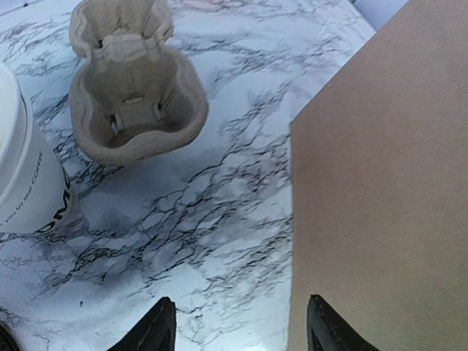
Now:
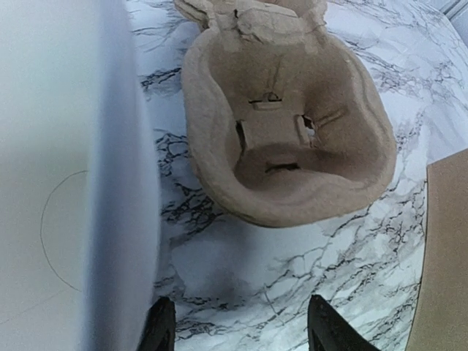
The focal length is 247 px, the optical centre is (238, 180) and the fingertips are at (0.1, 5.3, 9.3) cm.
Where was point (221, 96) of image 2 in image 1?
[88, 99]
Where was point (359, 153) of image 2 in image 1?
[185, 117]
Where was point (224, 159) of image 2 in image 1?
[88, 131]
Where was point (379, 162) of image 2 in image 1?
[192, 118]
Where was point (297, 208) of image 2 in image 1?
[125, 149]
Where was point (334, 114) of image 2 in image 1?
[170, 96]
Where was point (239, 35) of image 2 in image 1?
[105, 61]
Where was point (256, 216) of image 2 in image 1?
[101, 156]
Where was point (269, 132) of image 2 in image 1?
[134, 117]
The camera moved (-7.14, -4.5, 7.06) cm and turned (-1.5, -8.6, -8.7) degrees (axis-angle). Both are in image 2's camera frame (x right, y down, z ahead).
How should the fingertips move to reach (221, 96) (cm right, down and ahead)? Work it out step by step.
In image 1: (88, 99)
Lens distortion: too large to triangulate
Depth ≈ 10.0 cm
Right of the camera = (x - centre x) * depth / focal length = (221 - 238) * 10.0 / 247 = -0.7 cm
Down from the camera = (y - centre y) * depth / focal length = (96 - 180) * 10.0 / 247 = -3.4 cm
Offset = (right, down, depth) - fingertips = (-0.7, -3.4, 10.0) - (0.1, 5.3, 9.3) = (-0.8, -8.7, 0.7) cm
Between the fingers? no
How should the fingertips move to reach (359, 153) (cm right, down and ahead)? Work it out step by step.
In image 1: (185, 117)
Lens distortion: too large to triangulate
Depth ≈ 12.2 cm
Right of the camera ≈ 6.5 cm
Down from the camera ≈ -1.4 cm
Offset = (right, down, depth) - fingertips = (6.5, -1.4, 12.2) - (0.1, 5.3, 9.3) = (6.4, -6.7, 2.9) cm
Between the fingers? no
